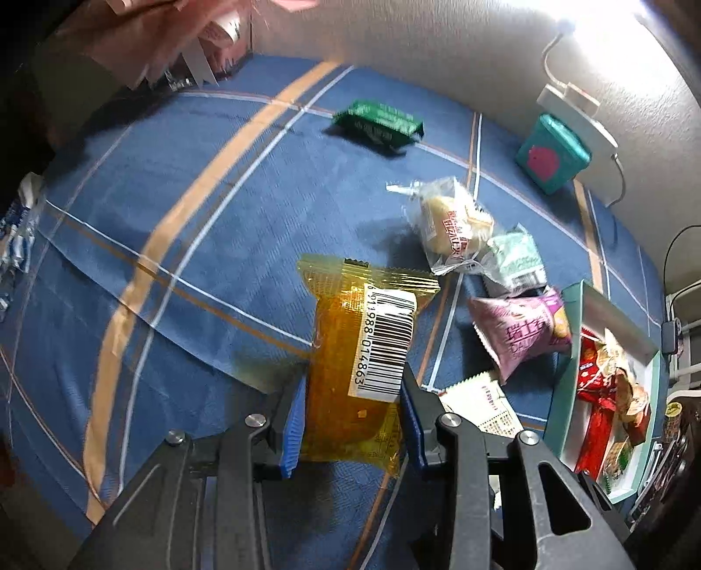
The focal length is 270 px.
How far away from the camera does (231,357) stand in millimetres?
163

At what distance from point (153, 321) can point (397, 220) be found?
206 mm

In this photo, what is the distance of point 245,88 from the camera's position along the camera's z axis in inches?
9.84

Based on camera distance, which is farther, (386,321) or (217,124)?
(217,124)

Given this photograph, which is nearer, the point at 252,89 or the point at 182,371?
the point at 182,371

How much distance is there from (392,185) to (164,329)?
0.219 m

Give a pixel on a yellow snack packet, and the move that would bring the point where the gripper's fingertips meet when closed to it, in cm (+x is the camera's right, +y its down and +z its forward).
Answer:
(359, 351), offset (0.4, -1.5, -2.6)

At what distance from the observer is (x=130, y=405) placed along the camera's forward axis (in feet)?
0.455

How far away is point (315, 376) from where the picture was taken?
0.106 metres

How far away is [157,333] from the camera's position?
15.8cm

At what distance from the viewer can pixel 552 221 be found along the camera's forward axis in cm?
24.7

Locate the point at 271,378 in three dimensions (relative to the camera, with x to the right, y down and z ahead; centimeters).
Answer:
(-5.0, 4.9, 16.3)

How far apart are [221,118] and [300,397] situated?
0.998ft

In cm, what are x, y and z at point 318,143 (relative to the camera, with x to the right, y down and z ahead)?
(-3.0, -15.2, 22.7)

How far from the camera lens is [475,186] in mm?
236

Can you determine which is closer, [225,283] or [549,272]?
[225,283]

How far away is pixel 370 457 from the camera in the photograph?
0.111m

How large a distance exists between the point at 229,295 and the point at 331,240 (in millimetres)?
84
